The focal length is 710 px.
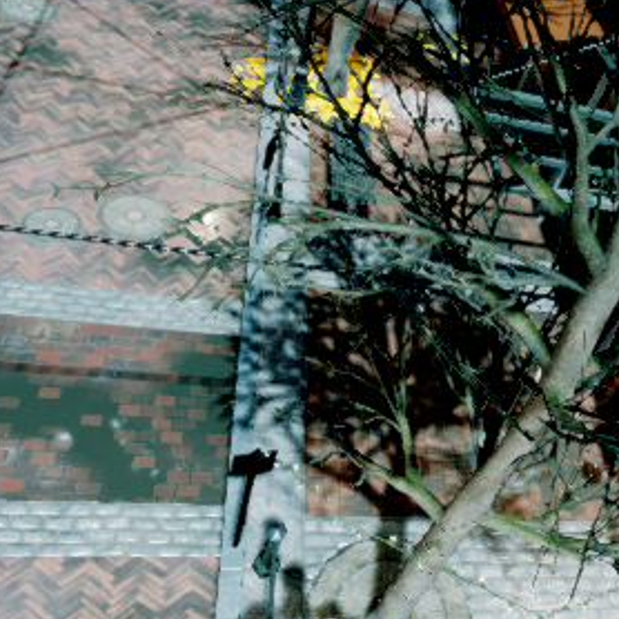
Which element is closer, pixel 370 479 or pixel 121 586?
pixel 121 586

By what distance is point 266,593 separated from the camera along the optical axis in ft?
26.0

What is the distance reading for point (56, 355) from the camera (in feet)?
31.9

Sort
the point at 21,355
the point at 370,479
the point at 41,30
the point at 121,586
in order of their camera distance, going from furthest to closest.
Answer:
the point at 41,30 > the point at 21,355 > the point at 370,479 > the point at 121,586

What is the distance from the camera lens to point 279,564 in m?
8.06

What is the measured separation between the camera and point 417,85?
51.3 ft

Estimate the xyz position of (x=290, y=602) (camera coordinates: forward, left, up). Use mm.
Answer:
(7891, 115, -3112)

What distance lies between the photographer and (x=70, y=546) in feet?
26.8

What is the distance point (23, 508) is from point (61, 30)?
9797 millimetres

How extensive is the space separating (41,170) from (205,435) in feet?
17.5

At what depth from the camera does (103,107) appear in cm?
1323

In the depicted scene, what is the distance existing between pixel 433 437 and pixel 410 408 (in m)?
0.52

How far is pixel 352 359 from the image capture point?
33.5ft

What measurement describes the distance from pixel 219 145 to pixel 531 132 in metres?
6.89

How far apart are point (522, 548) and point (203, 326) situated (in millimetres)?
5191

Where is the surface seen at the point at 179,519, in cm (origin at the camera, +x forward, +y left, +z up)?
(850, 134, -234)

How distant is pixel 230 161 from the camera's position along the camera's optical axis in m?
12.9

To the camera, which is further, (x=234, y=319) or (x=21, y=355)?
(x=234, y=319)

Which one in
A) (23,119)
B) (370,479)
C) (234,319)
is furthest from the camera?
(23,119)

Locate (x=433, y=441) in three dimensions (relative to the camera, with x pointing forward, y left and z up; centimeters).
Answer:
(948, -172, -177)

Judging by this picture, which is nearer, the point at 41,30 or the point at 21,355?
the point at 21,355

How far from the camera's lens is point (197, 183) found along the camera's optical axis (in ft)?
40.5

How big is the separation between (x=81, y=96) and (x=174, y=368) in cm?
606
